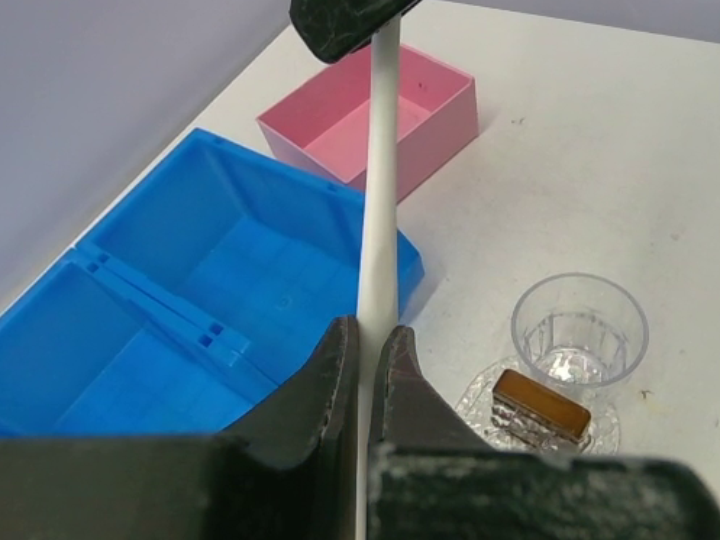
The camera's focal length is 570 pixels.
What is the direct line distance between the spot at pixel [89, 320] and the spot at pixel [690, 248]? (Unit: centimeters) approximately 51.9 centimeters
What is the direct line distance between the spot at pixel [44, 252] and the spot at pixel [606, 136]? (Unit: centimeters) approximately 63.0 centimeters
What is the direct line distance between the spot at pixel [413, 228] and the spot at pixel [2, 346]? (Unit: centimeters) approximately 35.6 centimeters
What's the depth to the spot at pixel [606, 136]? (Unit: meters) approximately 0.555 meters
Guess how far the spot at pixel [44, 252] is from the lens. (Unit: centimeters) approximately 67.0 centimeters
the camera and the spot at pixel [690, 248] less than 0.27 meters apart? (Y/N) N
